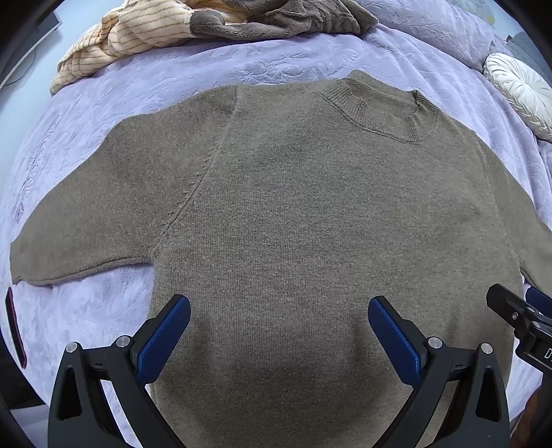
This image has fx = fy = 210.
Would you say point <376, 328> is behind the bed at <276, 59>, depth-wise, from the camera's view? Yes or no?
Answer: No.
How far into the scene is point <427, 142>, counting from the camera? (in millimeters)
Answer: Around 173 millimeters.
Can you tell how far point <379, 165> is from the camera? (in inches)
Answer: Around 6.5 inches.
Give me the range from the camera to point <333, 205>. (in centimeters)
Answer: Around 15.6 centimeters.
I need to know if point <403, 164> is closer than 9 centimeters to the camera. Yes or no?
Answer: No.
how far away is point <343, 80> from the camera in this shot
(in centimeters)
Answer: Around 17.9 centimeters.
